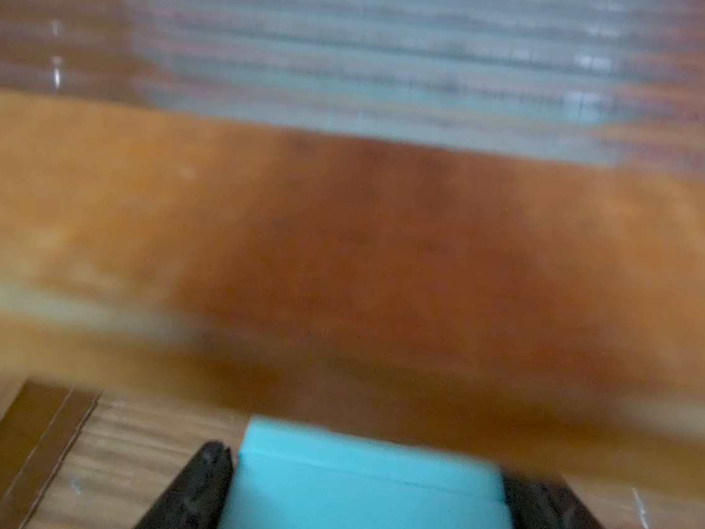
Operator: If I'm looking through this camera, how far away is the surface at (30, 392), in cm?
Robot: 16.2 cm.
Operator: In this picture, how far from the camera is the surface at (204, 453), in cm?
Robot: 9.3 cm.
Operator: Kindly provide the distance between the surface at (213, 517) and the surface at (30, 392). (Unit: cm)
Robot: 11.6 cm.
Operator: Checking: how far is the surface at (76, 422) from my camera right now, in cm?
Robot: 18.1 cm.
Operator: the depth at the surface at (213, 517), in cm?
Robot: 8.9 cm.
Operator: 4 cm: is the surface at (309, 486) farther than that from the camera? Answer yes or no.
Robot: Yes.
